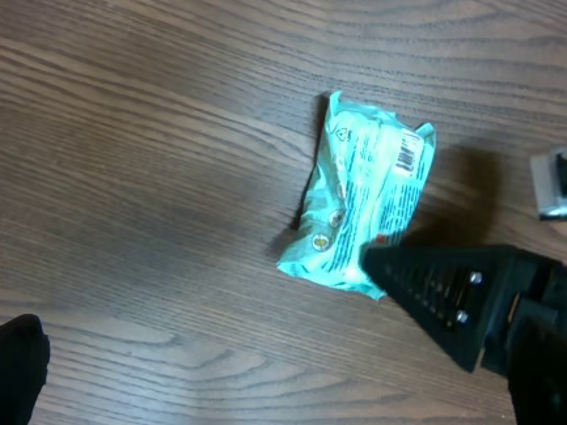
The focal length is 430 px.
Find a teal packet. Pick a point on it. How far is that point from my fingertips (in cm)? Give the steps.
Where the fingertips would meet: pixel (253, 341), depth: about 9.5 cm
Teal packet: pixel (373, 154), depth: about 26.9 cm
Ahead = object depth - fingertip depth = 26.9 - 9.5 = 17.4 cm
Right of the fingertips: about 7.4 cm
Down from the fingertips: about -5.7 cm
Distance = sqrt(ahead^2 + right^2 + down^2) = sqrt(17.4^2 + 7.4^2 + (-5.7)^2) = 19.7 cm
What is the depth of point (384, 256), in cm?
25.0
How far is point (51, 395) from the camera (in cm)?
30.3
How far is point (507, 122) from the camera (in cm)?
30.0
